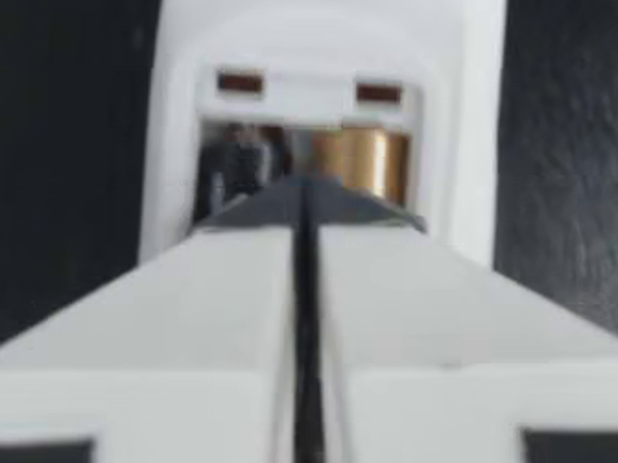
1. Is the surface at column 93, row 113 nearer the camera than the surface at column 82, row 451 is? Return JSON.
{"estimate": false}
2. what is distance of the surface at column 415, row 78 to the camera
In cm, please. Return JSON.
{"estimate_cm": 16.9}
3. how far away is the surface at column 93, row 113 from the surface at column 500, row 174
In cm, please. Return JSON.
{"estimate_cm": 6.6}
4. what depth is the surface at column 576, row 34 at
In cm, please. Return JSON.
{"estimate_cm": 18.7}
